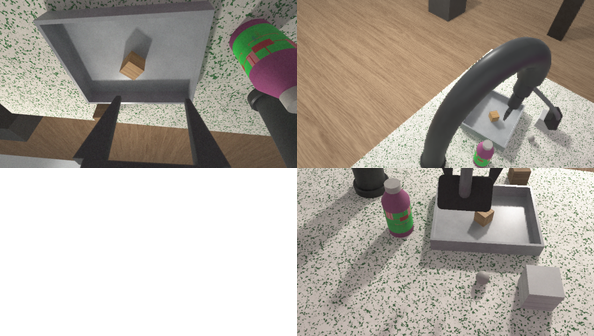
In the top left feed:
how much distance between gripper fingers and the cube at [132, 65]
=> The fingertips are 0.106 m from the cube at [132, 65].
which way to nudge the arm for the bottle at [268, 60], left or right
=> The bottle at [268, 60]? right.
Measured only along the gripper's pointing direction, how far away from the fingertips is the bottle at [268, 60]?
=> The bottle at [268, 60]: 0.043 m.
